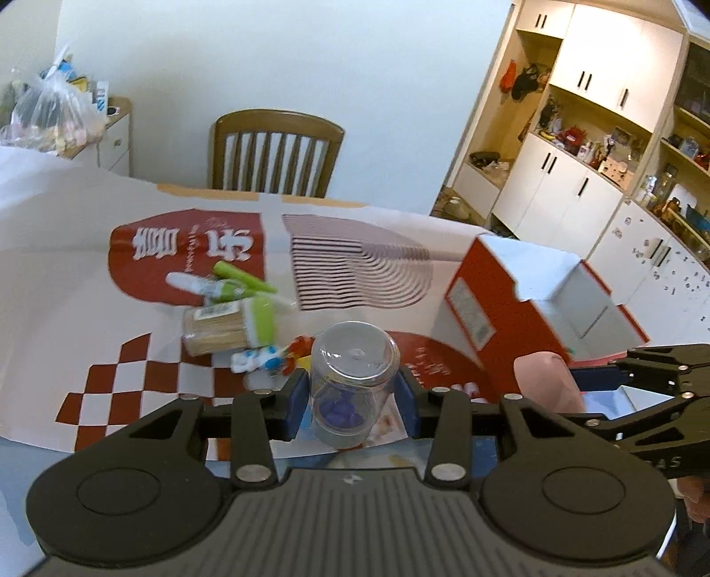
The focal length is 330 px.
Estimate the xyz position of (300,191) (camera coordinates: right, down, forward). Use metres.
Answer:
(-0.198, -0.406, 1.229)

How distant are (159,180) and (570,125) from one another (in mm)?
2887

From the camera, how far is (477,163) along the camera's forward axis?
285.7cm

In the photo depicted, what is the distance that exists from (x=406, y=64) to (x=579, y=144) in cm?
194.0

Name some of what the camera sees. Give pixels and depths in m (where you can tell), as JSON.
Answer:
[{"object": "open red box", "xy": [528, 306], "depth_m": 0.324}, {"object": "clear plastic jar", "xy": [353, 382]}, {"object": "plastic bag", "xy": [49, 116]}, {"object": "green lid", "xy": [262, 321], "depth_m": 0.281}, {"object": "small white-and-blue toy", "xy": [260, 360], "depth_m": 0.289}, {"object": "wooden chair", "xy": [275, 156], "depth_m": 1.119}]

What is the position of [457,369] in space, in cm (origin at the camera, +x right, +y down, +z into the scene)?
(12.5, 8.7, 37.2)

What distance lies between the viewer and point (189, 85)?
846 millimetres

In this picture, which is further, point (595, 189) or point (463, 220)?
point (463, 220)

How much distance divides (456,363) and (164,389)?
0.317m

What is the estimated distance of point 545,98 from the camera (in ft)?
6.428

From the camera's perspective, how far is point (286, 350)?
0.989ft

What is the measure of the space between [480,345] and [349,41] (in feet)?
3.509

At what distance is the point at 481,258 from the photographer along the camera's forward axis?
1.305ft

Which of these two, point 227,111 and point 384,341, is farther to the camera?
point 227,111

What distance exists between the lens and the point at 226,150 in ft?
3.281

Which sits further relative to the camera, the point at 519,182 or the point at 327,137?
the point at 519,182

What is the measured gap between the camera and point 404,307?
43.0 centimetres

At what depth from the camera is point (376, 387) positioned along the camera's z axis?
134mm
